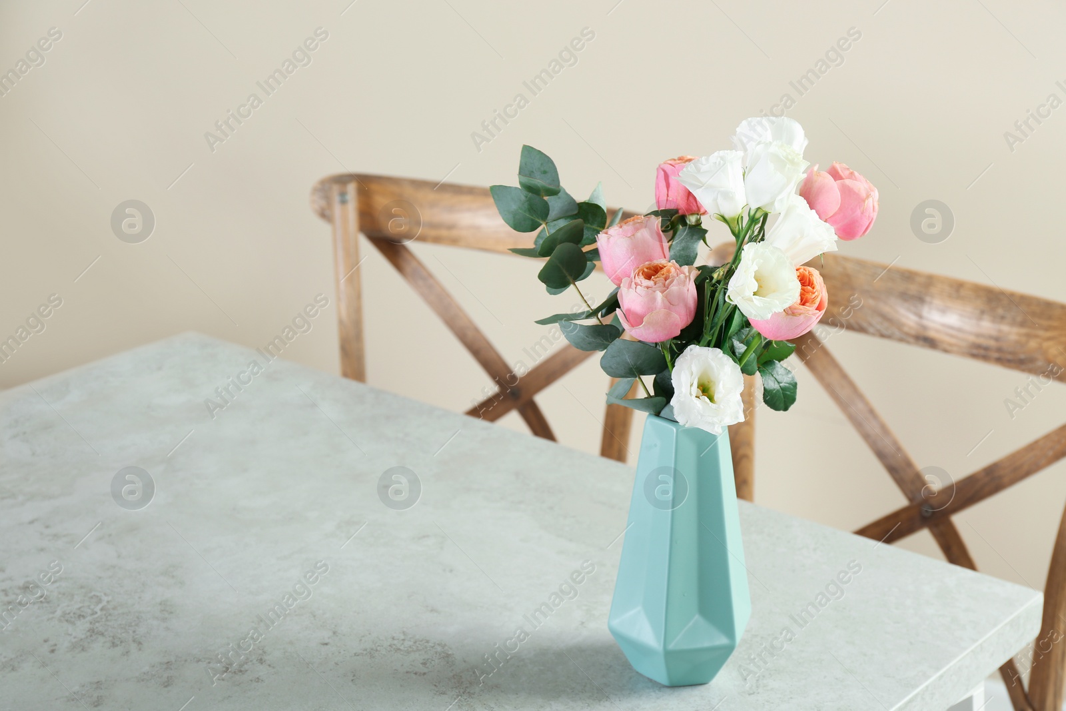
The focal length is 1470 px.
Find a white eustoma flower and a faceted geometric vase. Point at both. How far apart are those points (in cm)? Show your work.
White eustoma flower: at (707, 389), depth ~ 107.2 cm
Faceted geometric vase: at (680, 560), depth ~ 116.4 cm
Gap in the image plane ~ 13.7 cm
Depth gap = 116.4 - 107.2 = 9.2 cm
Distance = sqrt(gap in the image plane**2 + depth gap**2) = sqrt(13.7**2 + 9.2**2) = 16.5 cm
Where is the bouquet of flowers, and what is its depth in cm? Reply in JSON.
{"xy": [701, 296], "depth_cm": 110.4}
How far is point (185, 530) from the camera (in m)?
1.478
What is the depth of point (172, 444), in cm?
168.6
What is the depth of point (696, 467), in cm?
115.3
